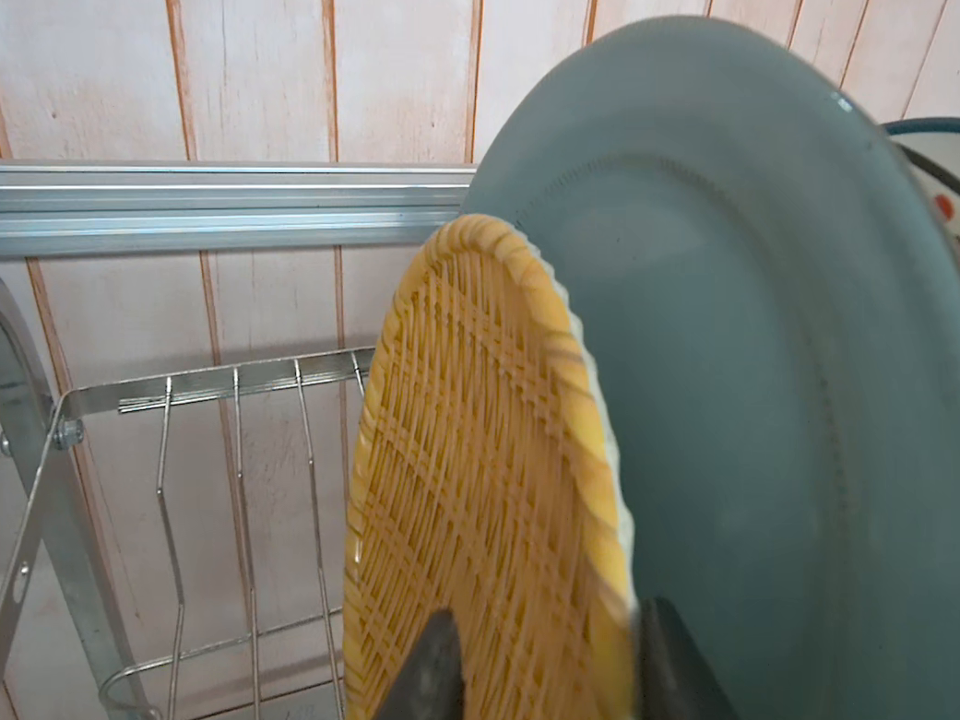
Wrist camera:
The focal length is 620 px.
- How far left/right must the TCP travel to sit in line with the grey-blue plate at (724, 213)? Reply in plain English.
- 1.4 inches right.
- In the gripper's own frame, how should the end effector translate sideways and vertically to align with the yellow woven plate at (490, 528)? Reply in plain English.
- Go 0.6 inches left and 1.1 inches down.
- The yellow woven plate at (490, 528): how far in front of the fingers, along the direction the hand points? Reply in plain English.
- 1.7 inches.
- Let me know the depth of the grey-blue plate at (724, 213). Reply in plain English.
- That's 5.0 inches.
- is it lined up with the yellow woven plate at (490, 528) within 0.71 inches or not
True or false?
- False.
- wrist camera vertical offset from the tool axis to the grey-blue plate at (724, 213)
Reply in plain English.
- Moving 1.6 inches up aligns it.
